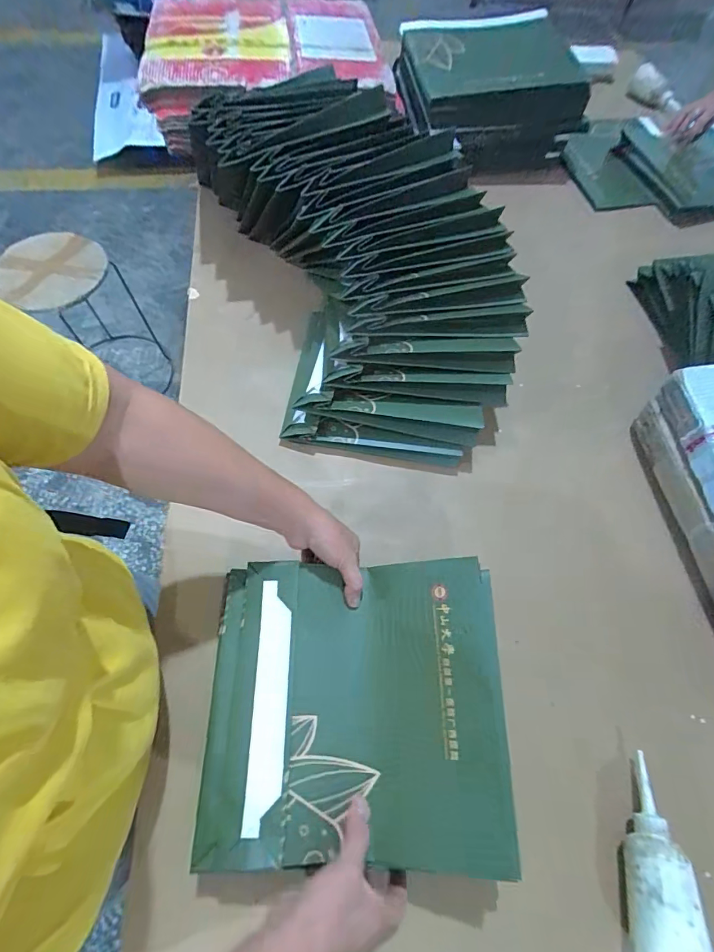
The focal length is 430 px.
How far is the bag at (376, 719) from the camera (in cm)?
43.5
